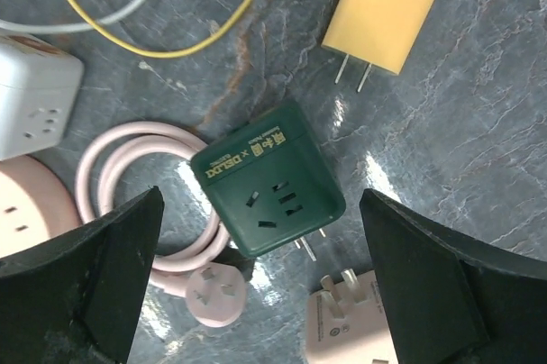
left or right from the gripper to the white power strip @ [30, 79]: left
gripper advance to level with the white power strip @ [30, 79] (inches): 2.3
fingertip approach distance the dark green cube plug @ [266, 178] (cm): 1.1
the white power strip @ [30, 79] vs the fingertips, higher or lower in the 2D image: higher
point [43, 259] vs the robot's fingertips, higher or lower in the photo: lower
